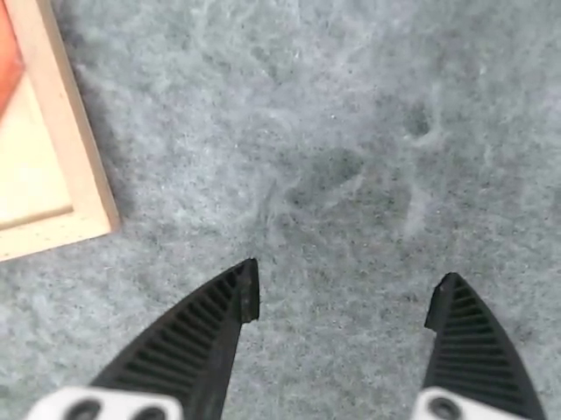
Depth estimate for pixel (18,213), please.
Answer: 13.7 cm
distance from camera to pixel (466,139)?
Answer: 14.0 cm
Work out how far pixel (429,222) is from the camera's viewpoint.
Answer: 14.4 cm
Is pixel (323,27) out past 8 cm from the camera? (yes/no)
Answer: yes
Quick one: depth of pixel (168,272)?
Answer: 14.4 cm
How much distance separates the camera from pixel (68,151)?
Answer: 12.7 cm
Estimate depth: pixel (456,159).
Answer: 14.1 cm
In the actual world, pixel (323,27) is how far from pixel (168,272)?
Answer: 10.0 cm
